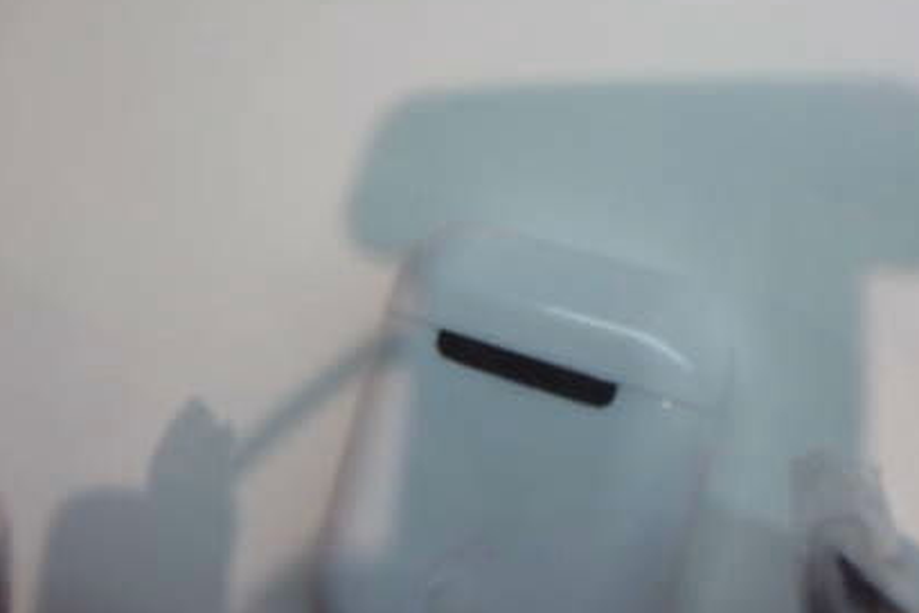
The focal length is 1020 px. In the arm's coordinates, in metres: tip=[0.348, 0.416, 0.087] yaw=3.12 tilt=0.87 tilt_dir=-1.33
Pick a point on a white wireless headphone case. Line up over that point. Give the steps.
White wireless headphone case: pixel (514, 503)
Going straight down, the gripper lands at: (486, 542)
Offset right in the image ≈ 0.003 m
Offset up in the image ≈ 0.004 m
Image right, in the arm's axes = (cos(yaw), sin(yaw)) = (cos(3.12), sin(3.12)) = (-1.000, 0.022)
Image up, in the arm's axes = (-sin(yaw), cos(yaw)) = (-0.022, -1.000)
Move = offset right × image right + offset up × image up = 0.003 × (-1.000, 0.022) + 0.004 × (-0.022, -1.000) = (-0.003, -0.004) m
Target = tip + move = (0.348, 0.416) + (-0.003, -0.004) = (0.345, 0.412) m
Distance to move = √((-0.003)² + (-0.004)²) = 0.005 m
Lined up before moving (within 0.02 m)? 0.005 < 0.02, so yes
